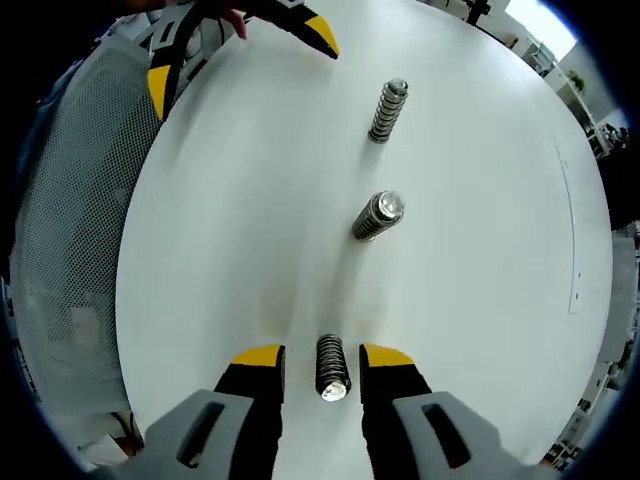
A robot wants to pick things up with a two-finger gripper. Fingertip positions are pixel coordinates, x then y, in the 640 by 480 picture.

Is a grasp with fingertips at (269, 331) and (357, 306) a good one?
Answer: No

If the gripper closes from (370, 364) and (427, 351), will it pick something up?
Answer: No

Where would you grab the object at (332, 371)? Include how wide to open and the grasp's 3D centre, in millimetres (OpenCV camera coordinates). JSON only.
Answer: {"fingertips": [[298, 363], [362, 358]], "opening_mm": 35, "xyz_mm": [4, 61, 102]}

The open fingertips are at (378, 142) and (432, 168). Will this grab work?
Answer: No

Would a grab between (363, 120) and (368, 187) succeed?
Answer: No

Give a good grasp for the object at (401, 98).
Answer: [[359, 105], [411, 126]]

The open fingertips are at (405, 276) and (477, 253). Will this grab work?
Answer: No

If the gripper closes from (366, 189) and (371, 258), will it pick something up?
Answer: Yes

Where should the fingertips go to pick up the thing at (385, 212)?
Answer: [[346, 197], [394, 248]]

